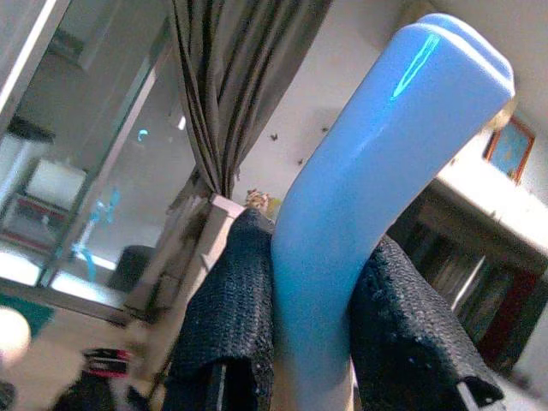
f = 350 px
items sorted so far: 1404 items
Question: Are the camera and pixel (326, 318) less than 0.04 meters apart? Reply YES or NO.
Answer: NO

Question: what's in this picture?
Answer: a shiny light blue object, rounded and slightly bent, is held between two dark textured gripper fingers in a room.

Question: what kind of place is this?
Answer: it's indoors, in a room with curtains and large glass panes.

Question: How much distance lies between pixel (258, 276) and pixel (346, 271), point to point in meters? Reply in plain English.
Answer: As the crow flies, pixel (258, 276) to pixel (346, 271) is 0.018 meters.

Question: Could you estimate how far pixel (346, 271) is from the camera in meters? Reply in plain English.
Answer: Looking through the camera, pixel (346, 271) is about 0.070 meters away.

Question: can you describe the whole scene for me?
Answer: a tilted view of an indoor room, with a glossy blue object gripped between two black fingers up front. behind it there are grey-brown curtains tied back beside big glass panes, pale walls and a framed picture at the upper right. the background is a bit blurry.

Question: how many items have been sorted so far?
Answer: 1404 items

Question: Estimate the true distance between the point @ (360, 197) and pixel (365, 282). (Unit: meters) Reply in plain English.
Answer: The real-world distance between the point @ (360, 197) and pixel (365, 282) is approximately 0.017 meters.

